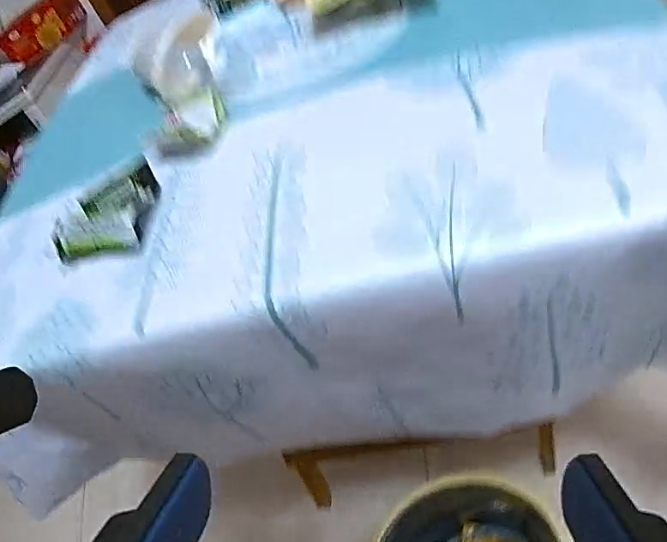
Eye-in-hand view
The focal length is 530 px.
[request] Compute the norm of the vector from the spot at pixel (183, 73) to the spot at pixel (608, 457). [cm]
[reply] 79.9 cm
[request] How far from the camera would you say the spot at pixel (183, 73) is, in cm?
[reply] 40.3 cm
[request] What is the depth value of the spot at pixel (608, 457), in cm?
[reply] 72.5 cm
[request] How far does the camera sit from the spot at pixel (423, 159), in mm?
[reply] 293 mm
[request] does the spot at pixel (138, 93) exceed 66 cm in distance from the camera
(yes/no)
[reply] no
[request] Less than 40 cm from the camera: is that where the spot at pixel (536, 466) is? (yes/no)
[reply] no
